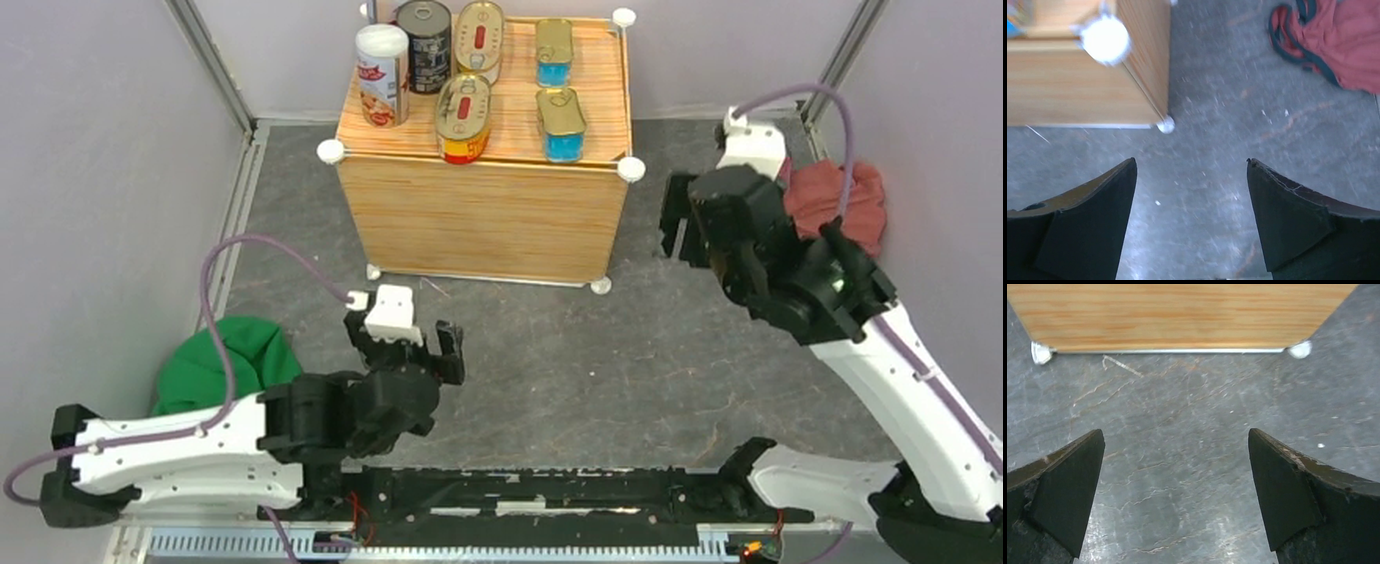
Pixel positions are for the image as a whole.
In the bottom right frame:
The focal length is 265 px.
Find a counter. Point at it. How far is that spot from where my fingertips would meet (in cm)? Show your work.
Where the fingertips would meet: at (1174, 435), depth ≈ 14.9 cm
Counter: at (1174, 293), depth ≈ 29.9 cm
Ahead = object depth - fingertip depth = 29.9 - 14.9 = 15.0 cm
Right of the fingertips ≈ -0.2 cm
Down from the fingertips ≈ -14.1 cm
Straight-line distance = sqrt(ahead^2 + right^2 + down^2) = sqrt(15.0^2 + (-0.2)^2 + (-14.1)^2) = 20.6 cm
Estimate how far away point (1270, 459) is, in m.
0.110
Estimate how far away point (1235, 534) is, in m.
0.317
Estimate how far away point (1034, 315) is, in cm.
30.3
